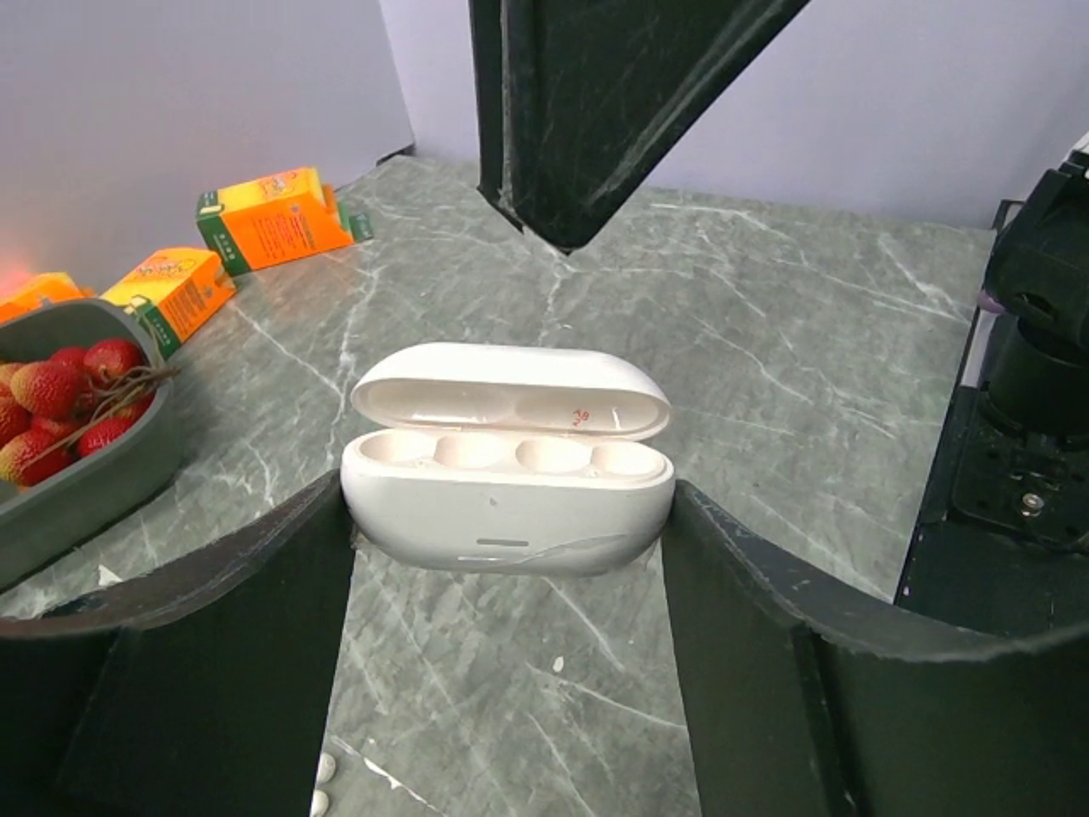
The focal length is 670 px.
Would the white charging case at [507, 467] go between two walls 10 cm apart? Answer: yes
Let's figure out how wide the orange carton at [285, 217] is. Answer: approx. 9.2 cm
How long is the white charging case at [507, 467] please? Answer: approx. 6.5 cm
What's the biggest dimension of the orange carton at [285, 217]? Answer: approx. 13.5 cm
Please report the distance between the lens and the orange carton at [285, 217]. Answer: approx. 67.5 cm
